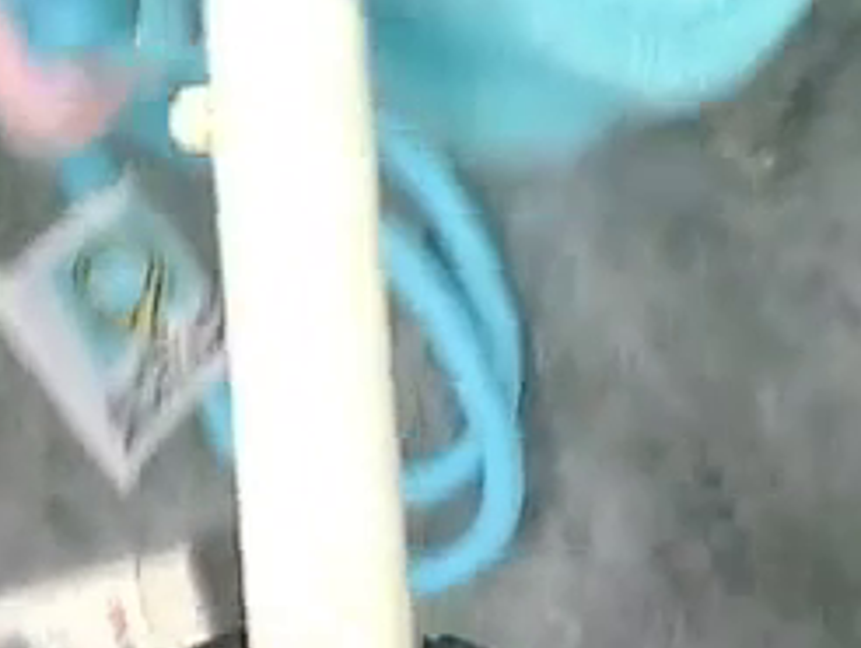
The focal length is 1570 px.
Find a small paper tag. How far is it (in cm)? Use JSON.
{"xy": [113, 316], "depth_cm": 21.3}
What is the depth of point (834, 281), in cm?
22.3
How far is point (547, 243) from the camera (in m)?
0.218
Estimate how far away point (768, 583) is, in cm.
22.7
